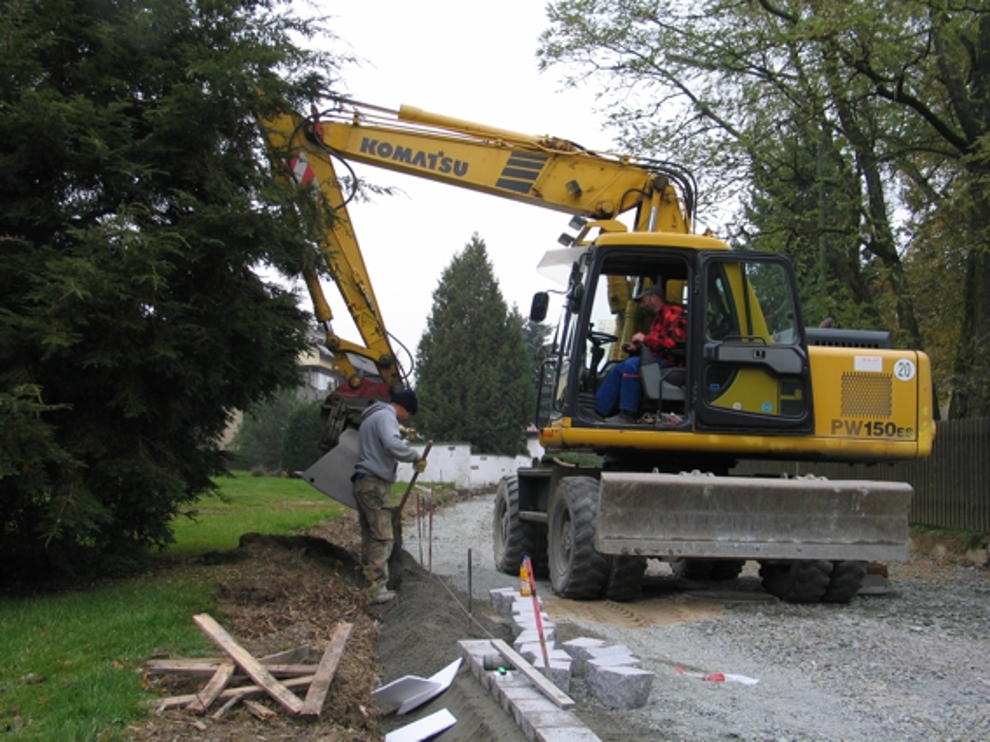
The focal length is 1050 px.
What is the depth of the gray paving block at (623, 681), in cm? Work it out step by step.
Edge pixels: (584, 678), (651, 688)
Actual size ≈ 34.9 cm
Apparent size = √((651 − 584)² + (688 − 678)²) = 68 px
Depth = focal length × actual size ÷ apparent size = 1050 × 34.9 ÷ 68 = 538.9 cm
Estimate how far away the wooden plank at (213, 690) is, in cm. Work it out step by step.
Edge pixels: (233, 662), (192, 713)
Actual size ≈ 32.4 cm
Apparent size = √((233 − 192)² + (713 − 662)²) = 65 px
Depth = focal length × actual size ÷ apparent size = 1050 × 32.4 ÷ 65 = 523.4 cm
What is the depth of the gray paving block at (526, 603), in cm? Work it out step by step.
Edge pixels: (511, 604), (543, 604)
Actual size ≈ 22.6 cm
Apparent size = 543 − 511 = 32 px
Depth = focal length × actual size ÷ apparent size = 1050 × 22.6 ÷ 32 = 741.6 cm
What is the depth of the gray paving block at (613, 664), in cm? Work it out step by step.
Edge pixels: (584, 672), (640, 660)
Actual size ≈ 30.7 cm
Apparent size = √((640 − 584)² + (672 − 660)²) = 57 px
Depth = focal length × actual size ÷ apparent size = 1050 × 30.7 ÷ 57 = 565.5 cm
